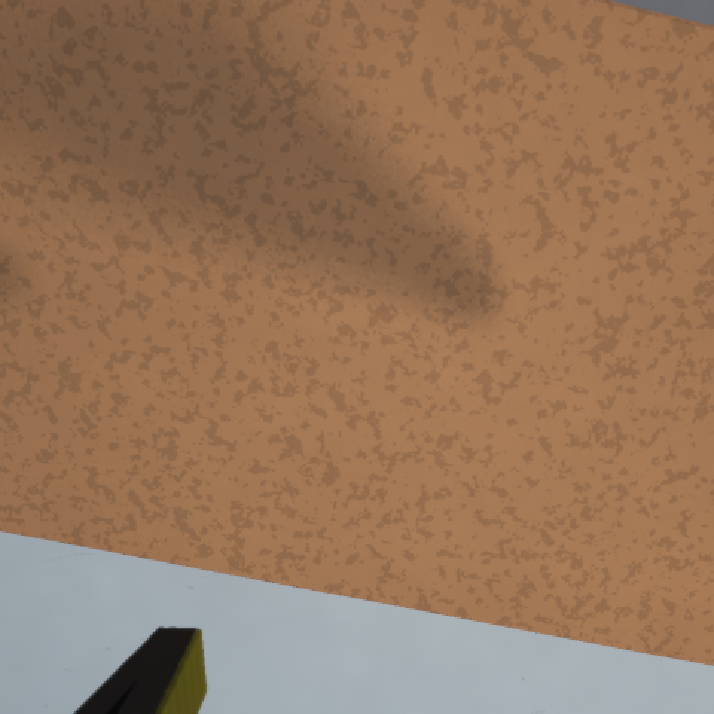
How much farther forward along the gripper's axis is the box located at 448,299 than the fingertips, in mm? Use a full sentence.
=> The along-axis distance from the fingertips to the box located at 448,299 works out to 97 millimetres.
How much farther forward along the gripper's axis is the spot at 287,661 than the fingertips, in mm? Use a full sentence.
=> The along-axis distance from the fingertips to the spot at 287,661 works out to 187 millimetres.
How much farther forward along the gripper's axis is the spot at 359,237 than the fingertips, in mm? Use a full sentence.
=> The along-axis distance from the fingertips to the spot at 359,237 works out to 96 millimetres.
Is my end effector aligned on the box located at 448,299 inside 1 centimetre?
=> Nope.
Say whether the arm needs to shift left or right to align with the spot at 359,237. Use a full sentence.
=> The spot at 359,237 is positioned to the gripper's left.
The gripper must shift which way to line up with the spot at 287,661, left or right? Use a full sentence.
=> The spot at 287,661 lies to the gripper's left.
